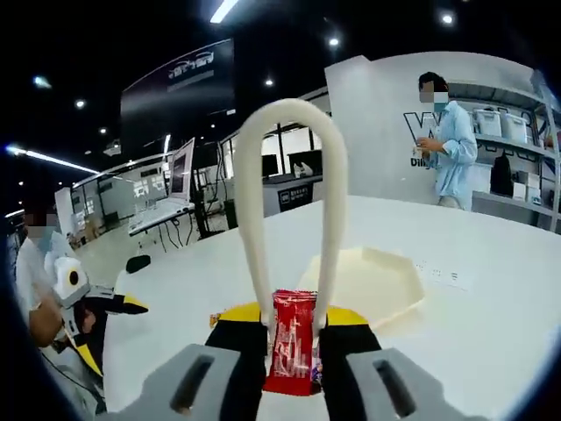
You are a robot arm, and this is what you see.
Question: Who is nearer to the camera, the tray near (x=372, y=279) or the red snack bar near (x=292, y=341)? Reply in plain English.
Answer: Of the tray near (x=372, y=279) and the red snack bar near (x=292, y=341), the shallower in depth is the red snack bar.

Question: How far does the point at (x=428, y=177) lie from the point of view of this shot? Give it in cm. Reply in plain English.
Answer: The z-distance from the camera to the point at (x=428, y=177) is 201.9 centimetres.

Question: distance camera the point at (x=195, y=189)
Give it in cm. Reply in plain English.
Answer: The distance from the camera to the point at (x=195, y=189) is 72.6 centimetres.

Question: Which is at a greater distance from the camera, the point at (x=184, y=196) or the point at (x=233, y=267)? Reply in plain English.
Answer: As for the point at (x=184, y=196) and the point at (x=233, y=267), the farther away is the point at (x=184, y=196).

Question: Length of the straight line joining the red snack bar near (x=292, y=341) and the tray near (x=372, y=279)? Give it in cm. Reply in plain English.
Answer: The distance from the red snack bar near (x=292, y=341) to the tray near (x=372, y=279) is 25.5 centimetres.

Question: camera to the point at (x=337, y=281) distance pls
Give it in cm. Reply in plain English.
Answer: The range from the camera to the point at (x=337, y=281) is 31.5 centimetres.

